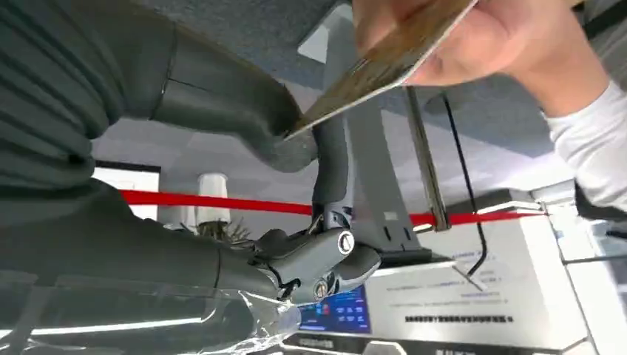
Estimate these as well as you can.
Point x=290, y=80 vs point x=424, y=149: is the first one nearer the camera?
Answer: No
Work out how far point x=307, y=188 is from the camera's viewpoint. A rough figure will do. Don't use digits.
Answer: Three hundred eighty-one centimetres
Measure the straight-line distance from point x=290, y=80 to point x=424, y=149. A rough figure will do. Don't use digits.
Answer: Eighty-one centimetres
